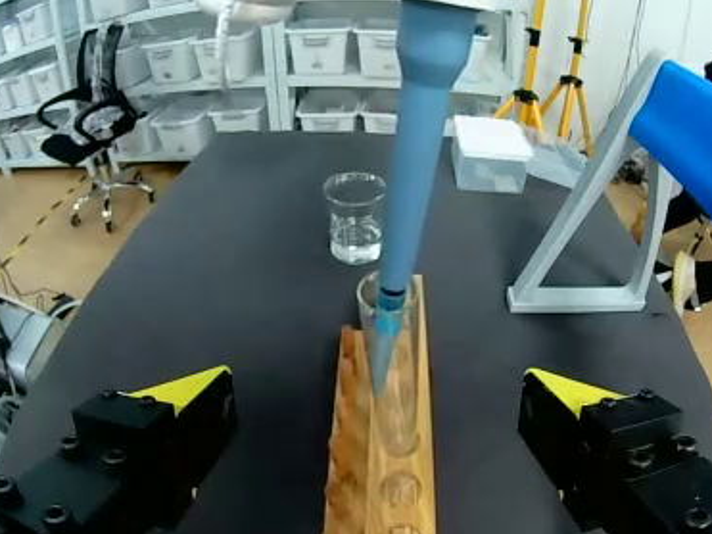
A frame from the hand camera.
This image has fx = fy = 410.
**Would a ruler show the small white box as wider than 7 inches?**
Nope

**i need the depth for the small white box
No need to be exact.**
Approx. 21 inches

